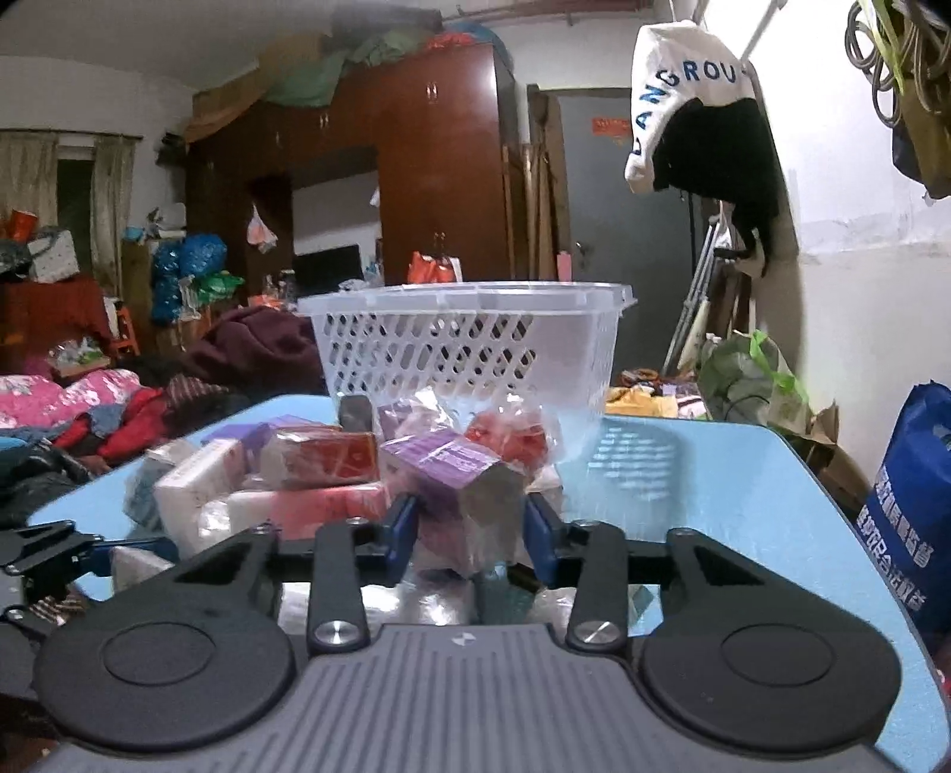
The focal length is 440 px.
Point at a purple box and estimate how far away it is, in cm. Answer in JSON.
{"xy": [470, 524], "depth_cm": 12.4}
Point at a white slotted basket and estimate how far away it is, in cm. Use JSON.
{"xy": [476, 342], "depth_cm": 31.4}
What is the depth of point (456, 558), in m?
0.128
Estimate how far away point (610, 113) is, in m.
2.270
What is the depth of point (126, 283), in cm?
282.7
